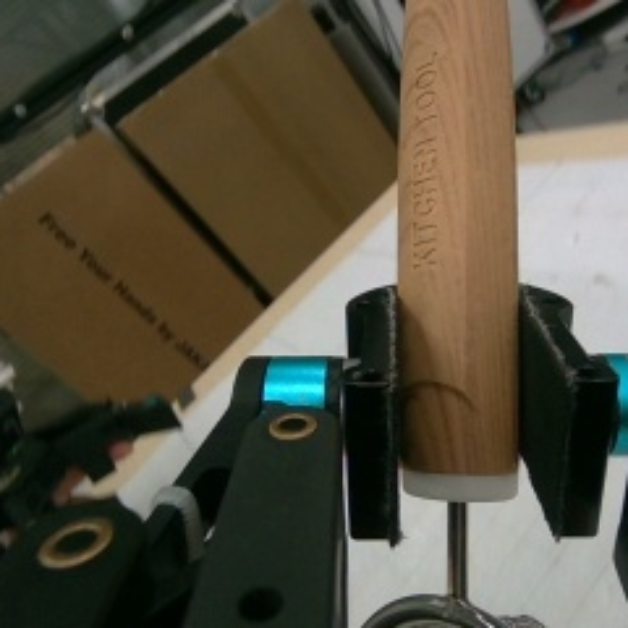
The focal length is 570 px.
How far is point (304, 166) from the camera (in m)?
2.019
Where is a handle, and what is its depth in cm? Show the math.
Location: (459, 215)
Endpoints: (399, 251), (516, 251)
Span in pixels = 516 − 399 = 117 px
Physical span ≈ 2.1 cm
Distance from the camera = focal length × physical span ÷ span in pixels = 570 × 2.1 ÷ 117 = 10.2 cm
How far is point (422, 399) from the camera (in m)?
0.096
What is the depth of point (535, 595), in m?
0.230
